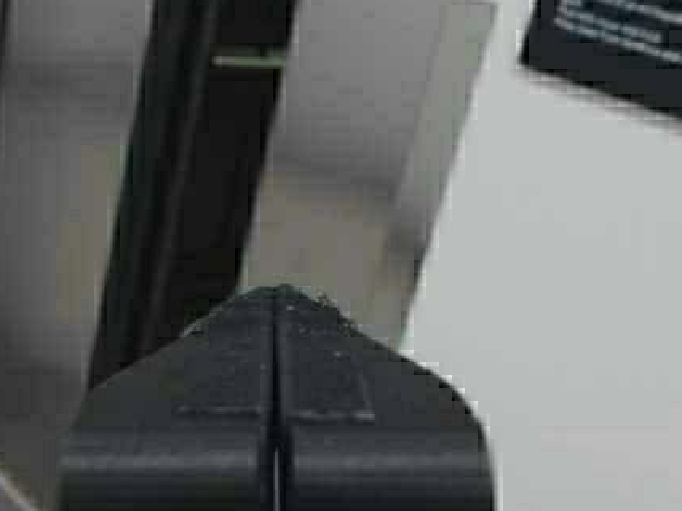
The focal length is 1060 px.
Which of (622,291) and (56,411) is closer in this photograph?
(622,291)

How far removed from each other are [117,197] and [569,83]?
89.2cm

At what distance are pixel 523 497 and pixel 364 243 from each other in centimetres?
38.4

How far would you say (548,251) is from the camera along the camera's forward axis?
30.35 inches

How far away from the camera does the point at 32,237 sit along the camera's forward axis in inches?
65.16

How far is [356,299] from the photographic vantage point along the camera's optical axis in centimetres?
106.4

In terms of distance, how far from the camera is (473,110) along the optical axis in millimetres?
804

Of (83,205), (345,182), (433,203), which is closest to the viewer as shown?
(433,203)

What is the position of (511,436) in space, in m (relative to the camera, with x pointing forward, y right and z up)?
(0.808, 0.128, -0.137)

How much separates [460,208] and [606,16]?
0.179 metres

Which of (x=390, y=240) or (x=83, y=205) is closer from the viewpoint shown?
(x=390, y=240)

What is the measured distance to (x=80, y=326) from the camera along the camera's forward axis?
1.590 metres

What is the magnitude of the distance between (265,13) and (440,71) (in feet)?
1.696

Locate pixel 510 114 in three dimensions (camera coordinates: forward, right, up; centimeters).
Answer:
(78.1, 12.2, 10.2)

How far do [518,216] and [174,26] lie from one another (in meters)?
0.749

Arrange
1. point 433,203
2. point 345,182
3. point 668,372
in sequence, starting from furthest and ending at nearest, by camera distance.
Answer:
point 345,182, point 433,203, point 668,372

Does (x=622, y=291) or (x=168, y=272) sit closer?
(x=622, y=291)

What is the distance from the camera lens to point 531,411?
2.607 feet

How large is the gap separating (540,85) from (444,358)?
0.737 ft

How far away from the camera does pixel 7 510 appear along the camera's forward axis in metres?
1.739

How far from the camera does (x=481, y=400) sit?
824 millimetres

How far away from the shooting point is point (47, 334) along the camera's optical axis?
165.8 centimetres

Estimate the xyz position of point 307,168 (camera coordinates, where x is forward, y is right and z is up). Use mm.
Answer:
(1109, -35, 91)
